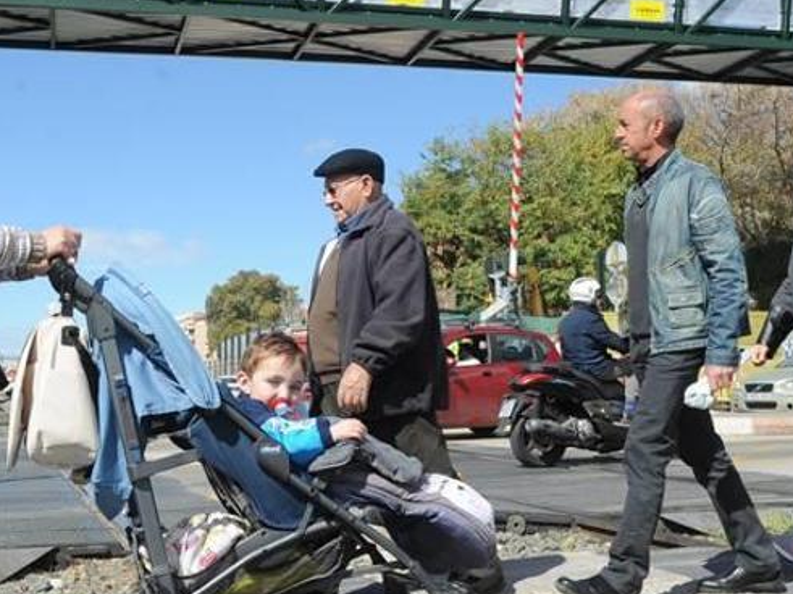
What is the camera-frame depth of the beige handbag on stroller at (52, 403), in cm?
309.4
